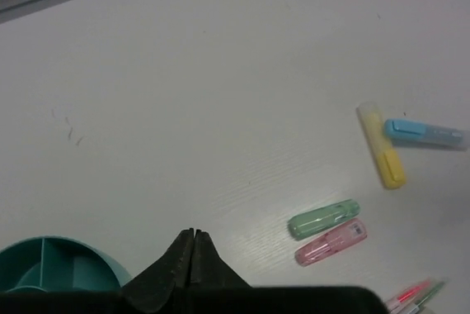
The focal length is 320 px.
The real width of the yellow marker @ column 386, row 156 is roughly 2.4 cm.
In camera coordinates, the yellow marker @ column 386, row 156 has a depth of 39.3 cm.
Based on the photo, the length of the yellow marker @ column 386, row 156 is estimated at 11.8 cm.
